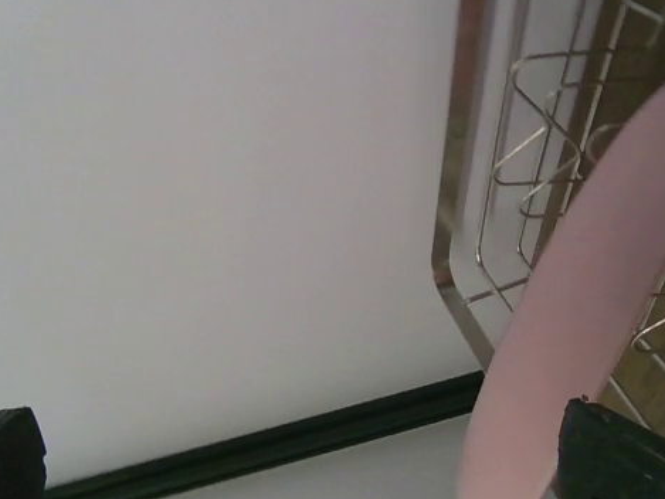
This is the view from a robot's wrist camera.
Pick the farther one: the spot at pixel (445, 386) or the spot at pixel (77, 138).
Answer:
The spot at pixel (445, 386).
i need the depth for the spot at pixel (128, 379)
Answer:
42.6 centimeters.
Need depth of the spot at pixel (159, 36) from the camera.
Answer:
26.4 centimeters.
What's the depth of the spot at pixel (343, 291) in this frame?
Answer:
43.8 centimeters.
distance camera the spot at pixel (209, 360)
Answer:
44.3 centimeters.
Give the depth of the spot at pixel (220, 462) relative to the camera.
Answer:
53.3 centimeters.
